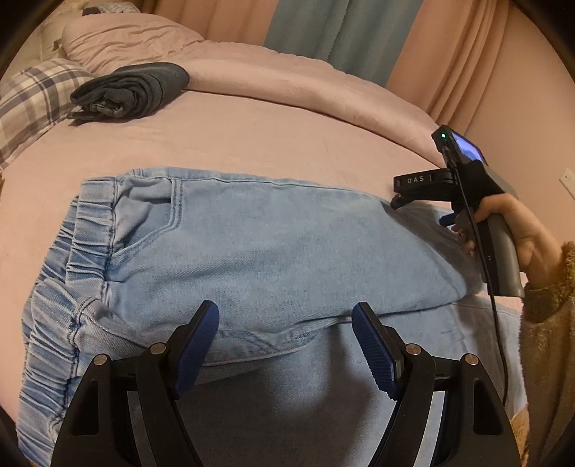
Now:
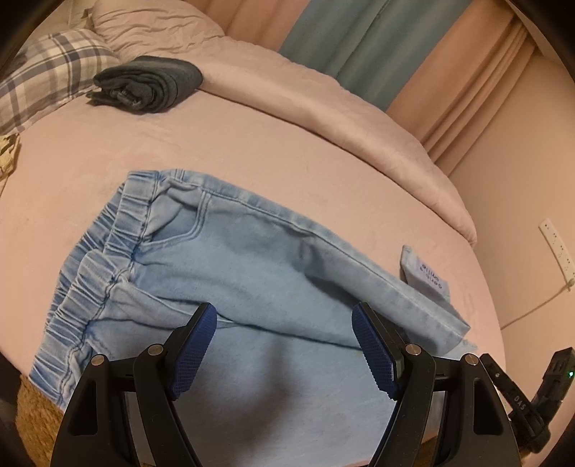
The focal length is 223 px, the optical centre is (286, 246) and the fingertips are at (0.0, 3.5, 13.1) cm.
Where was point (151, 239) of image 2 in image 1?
[124, 246]
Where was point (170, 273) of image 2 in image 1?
[161, 278]
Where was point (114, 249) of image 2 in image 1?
[80, 270]
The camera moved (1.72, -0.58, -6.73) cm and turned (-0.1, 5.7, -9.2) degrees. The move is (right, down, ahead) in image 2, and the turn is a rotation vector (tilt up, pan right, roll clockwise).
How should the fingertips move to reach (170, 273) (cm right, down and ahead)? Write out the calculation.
Same point in image 1: (161, 278)
Lens distortion: significant, but it mostly cancels in the depth
Corrected for the turn = (161, 278) rotated by (0.1, -5.7, 9.2) degrees = (126, 256)
Parallax in x = 126 - 170 = -44 px
Pixels from centre = 126 - 286 = -160 px
Depth = (focal length * move right - pixels from centre * move ahead) / parallax = (223 * 1.72 - (-160) * (-6.73)) / (-44) = (383.56 - 1076.8) / (-44) = -693.24 / (-44) = 15.8 cm
Right of the camera ~ -9.1 cm
Down from the camera ~ 2.1 cm
From the fingertips = (right, down, depth) - fingertips = (-9.1, 2.1, 15.8) - (0.0, 3.5, 13.1) = (-9.1, -1.4, 2.7) cm
If I closed now, would that point be between the fingertips? no
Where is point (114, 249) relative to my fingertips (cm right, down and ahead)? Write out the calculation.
Same point in image 1: (80, 270)
Lens distortion: too large to triangulate
Depth ~ 14.1 cm
Right of the camera ~ -13.9 cm
Down from the camera ~ 0.2 cm
From the fingertips = (right, down, depth) - fingertips = (-13.9, 0.2, 14.1) - (0.0, 3.5, 13.1) = (-13.9, -3.3, 1.0) cm
If I closed now, would that point be between the fingertips? no
